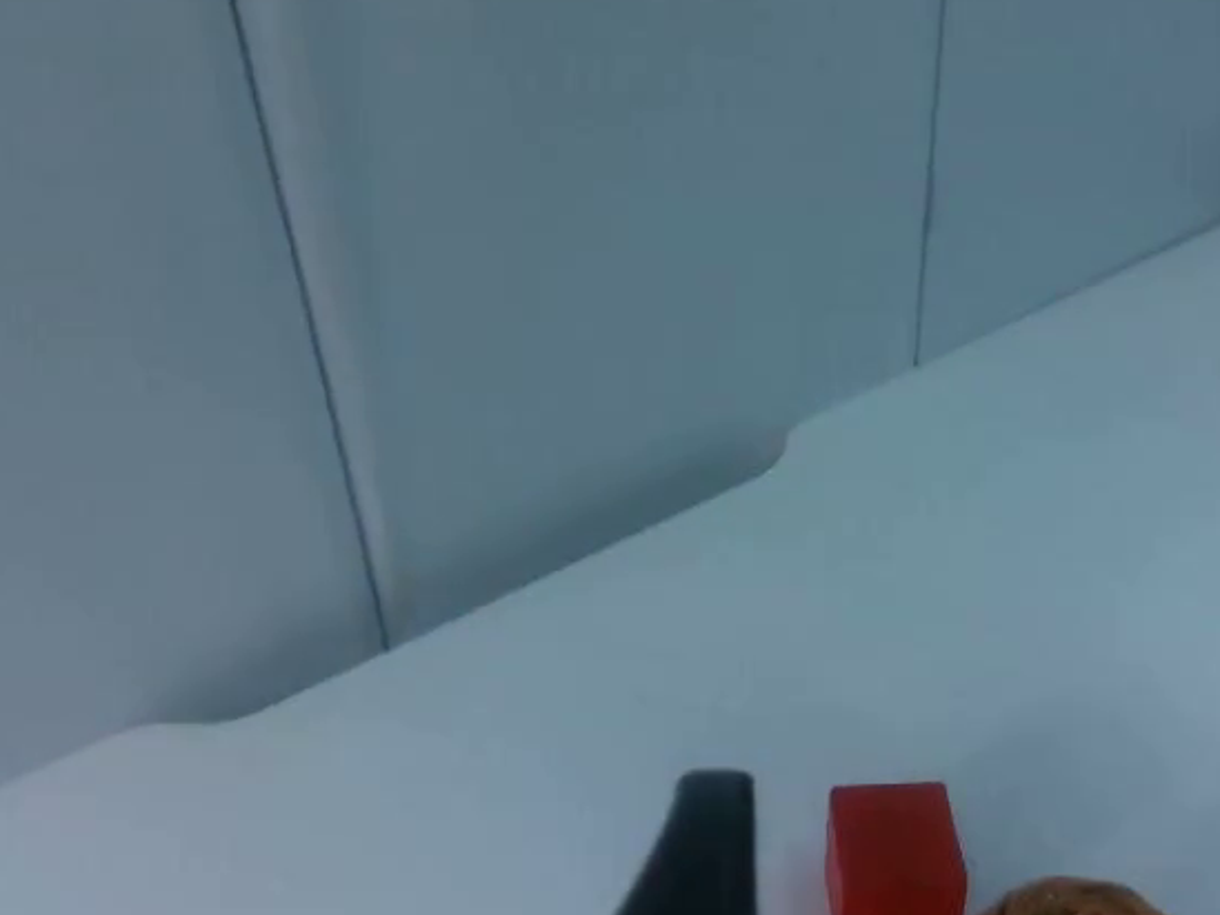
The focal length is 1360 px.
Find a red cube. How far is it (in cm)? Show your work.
Pixel: (894, 869)
Endpoints: (827, 871), (965, 871)
Apparent size = 965 - 827 = 138 px
Real size ≈ 5.3 cm
Distance = focal length * real size / apparent size = 1360 * 5.3 / 138 = 52.2 cm
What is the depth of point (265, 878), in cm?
59.1
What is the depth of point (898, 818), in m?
0.547
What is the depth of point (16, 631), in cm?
60.4
